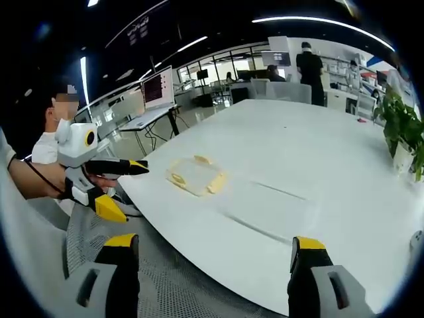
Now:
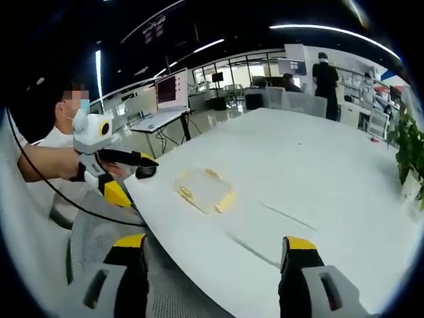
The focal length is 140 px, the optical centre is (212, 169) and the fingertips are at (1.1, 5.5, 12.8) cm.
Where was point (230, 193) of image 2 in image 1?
[221, 175]
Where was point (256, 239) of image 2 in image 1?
[250, 214]
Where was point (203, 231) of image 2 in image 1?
[196, 212]
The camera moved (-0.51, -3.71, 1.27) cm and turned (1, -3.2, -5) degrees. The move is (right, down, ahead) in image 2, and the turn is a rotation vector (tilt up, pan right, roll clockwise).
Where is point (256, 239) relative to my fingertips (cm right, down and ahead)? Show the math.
In image 1: (250, 214)
Lens distortion: too large to triangulate
Estimated depth ≈ 24.0 cm
Right of the camera ≈ 8.4 cm
Down from the camera ≈ 13.7 cm
From the fingertips = (right, down, depth) - fingertips = (8.4, 13.7, 24.0) - (1.1, 5.5, 12.8) = (7.3, 8.2, 11.2) cm
Between the fingers? no
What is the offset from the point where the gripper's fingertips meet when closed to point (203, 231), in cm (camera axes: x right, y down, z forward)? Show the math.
In image 1: (196, 212)
Lens distortion: too large to triangulate
Estimated depth ≈ 28.0 cm
Right of the camera ≈ -2.1 cm
Down from the camera ≈ 13.3 cm
From the fingertips = (right, down, depth) - fingertips = (-2.1, 13.3, 28.0) - (1.1, 5.5, 12.8) = (-3.2, 7.8, 15.2) cm
Between the fingers? no
